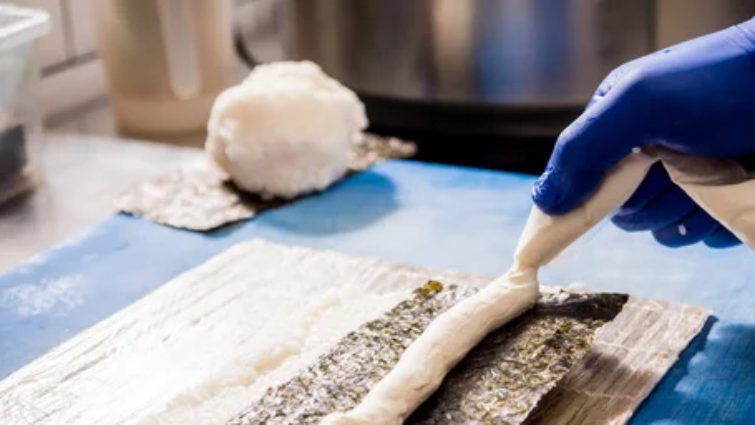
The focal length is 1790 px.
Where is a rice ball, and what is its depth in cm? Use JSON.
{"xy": [284, 130], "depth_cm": 107.3}
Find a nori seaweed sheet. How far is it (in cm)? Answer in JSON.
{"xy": [440, 417], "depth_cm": 81.4}
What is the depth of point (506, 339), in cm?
87.6
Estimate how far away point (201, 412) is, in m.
0.829
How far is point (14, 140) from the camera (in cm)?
111.2
